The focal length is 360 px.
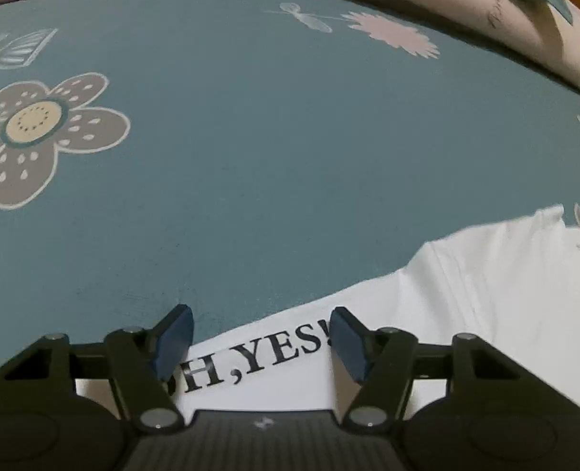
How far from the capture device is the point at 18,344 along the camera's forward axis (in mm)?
128

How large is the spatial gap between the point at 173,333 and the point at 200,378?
3.0 centimetres

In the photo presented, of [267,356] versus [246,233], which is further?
[246,233]

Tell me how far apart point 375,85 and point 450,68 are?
0.556 feet

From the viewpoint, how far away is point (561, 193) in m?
0.281

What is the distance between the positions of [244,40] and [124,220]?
264 mm

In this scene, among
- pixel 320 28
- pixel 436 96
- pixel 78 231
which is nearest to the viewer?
pixel 78 231

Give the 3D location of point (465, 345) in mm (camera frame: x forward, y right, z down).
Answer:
(90, 51, 32)

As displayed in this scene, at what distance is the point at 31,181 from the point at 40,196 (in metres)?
0.019

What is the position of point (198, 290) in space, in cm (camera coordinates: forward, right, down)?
(16.6, -4.4, 2.7)

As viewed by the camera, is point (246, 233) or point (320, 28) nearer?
point (246, 233)

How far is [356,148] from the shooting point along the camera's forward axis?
0.252 meters

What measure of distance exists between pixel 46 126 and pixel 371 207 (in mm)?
246

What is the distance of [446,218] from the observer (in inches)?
8.87

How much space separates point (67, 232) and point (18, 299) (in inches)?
1.88

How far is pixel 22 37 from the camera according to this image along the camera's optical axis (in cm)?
31.5

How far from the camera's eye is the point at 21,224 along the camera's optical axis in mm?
166

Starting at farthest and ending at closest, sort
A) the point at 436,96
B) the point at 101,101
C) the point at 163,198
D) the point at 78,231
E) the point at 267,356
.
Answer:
the point at 436,96
the point at 101,101
the point at 163,198
the point at 78,231
the point at 267,356

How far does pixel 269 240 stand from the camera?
0.191 meters

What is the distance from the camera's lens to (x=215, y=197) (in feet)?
0.664

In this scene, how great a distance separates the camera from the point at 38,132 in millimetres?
213

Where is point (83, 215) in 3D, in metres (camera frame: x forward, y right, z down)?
(0.179, -0.117, -0.011)
